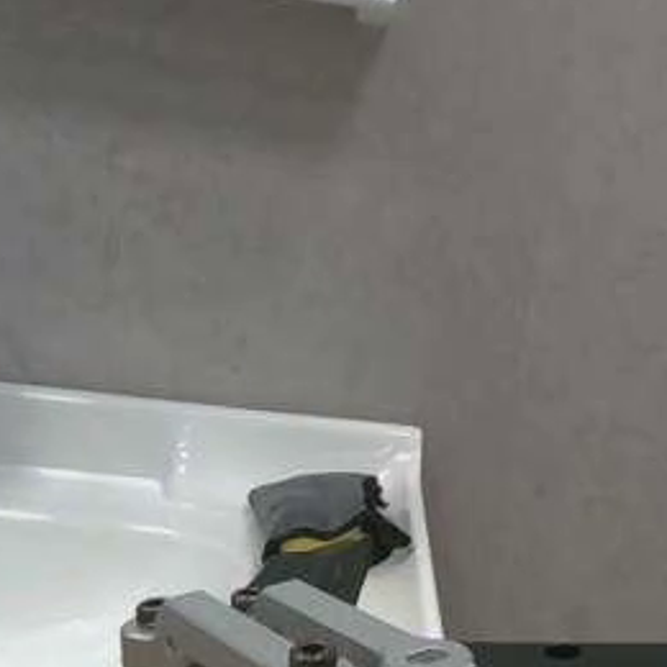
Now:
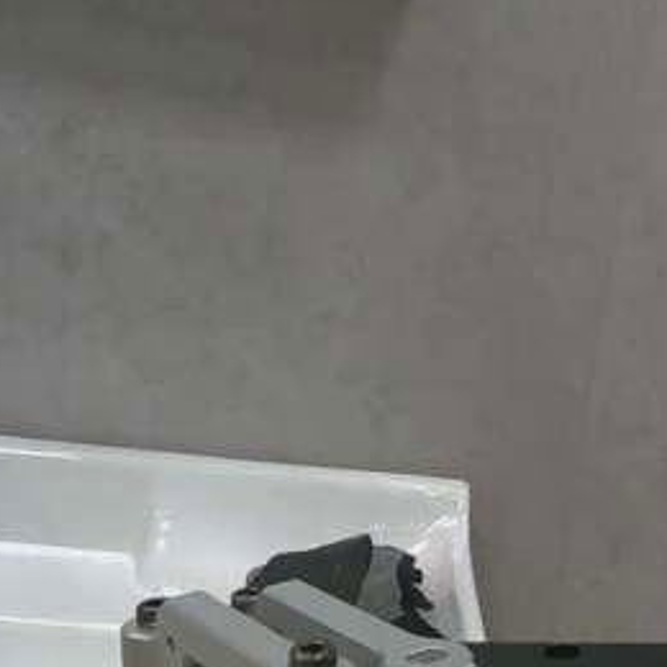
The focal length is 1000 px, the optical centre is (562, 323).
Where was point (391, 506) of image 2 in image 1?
[359, 444]
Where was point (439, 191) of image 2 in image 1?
[399, 199]
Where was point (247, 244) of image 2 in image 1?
[249, 240]
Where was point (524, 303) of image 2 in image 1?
[466, 288]
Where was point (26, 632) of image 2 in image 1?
[82, 530]
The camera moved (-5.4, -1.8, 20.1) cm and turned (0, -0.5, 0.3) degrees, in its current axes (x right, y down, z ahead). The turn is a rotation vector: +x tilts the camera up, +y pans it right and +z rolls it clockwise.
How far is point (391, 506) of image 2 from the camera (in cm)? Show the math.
Match in image 1: (359, 444)
Lens distortion: small
Without the rotation = (359, 444) rotated by (0, 0.5, -0.3) degrees = (369, 445)
Shift in y = 445 - 506 = -61 px
Pixels from centre = 445 - 323 = 122 px
Depth = (focal length × move down - pixels from centre × move ahead) / shift = (1000 × (-1.8) - 122 × 20.1) / (-61) = (-1800 - 2452.2) / (-61) = -4252.2 / (-61) = 69.7 cm
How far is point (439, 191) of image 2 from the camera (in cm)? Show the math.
Match in image 1: (399, 199)
Lens distortion: small
Without the rotation = (399, 199) rotated by (0, 0.5, -0.3) degrees = (407, 200)
Shift in x = 407 - 439 = -32 px
Pixels from centre = 407 - 562 = -155 px
Depth = (focal length × move right - pixels from centre × move ahead) / shift = (1000 × (-5.4) - (-155) × 20.1) / (-32) = (-5400 - (-3115.5)) / (-32) = -2284.5 / (-32) = 71.4 cm
